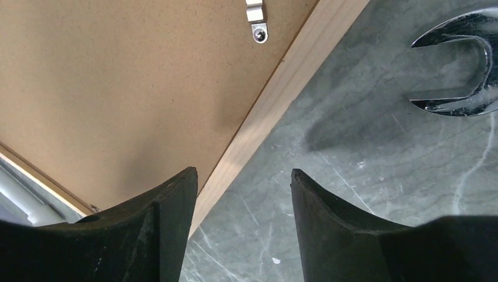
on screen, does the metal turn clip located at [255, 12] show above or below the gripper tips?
above
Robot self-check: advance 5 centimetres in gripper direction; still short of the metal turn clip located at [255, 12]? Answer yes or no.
no
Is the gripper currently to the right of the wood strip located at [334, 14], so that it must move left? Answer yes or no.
no
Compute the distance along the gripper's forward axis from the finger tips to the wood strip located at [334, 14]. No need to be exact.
2 centimetres
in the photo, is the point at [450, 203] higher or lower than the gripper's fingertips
lower
